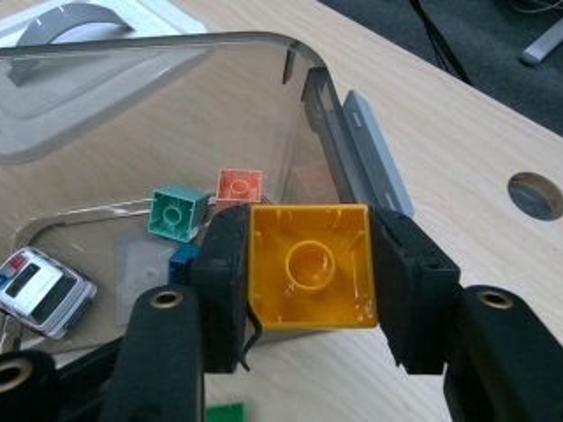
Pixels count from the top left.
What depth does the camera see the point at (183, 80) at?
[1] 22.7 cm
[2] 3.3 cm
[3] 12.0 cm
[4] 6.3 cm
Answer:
1
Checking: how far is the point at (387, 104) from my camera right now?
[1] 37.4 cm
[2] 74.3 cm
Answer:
1
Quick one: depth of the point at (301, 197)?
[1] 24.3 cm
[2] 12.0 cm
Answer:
1
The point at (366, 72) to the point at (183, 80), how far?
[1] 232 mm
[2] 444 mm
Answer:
1
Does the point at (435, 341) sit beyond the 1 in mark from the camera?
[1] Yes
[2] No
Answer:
1
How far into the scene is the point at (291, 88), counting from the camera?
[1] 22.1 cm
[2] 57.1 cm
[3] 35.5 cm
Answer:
1
